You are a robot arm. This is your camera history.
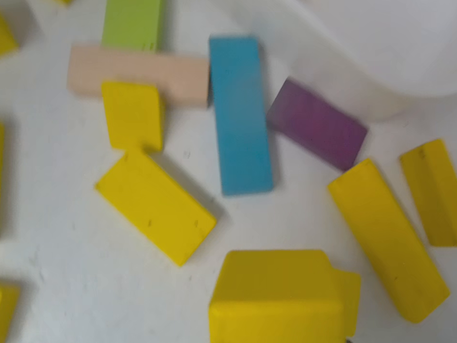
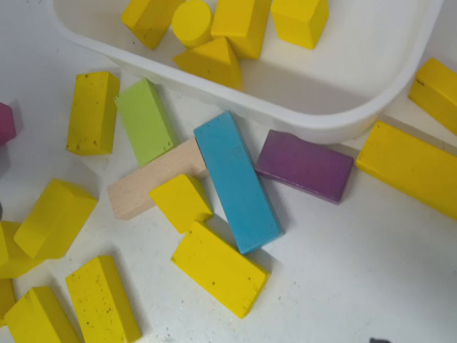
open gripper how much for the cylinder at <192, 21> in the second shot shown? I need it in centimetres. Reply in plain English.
I'd estimate 3.0 centimeters.
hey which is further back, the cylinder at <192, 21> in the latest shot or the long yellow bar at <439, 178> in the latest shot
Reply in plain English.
The farther one is the cylinder.
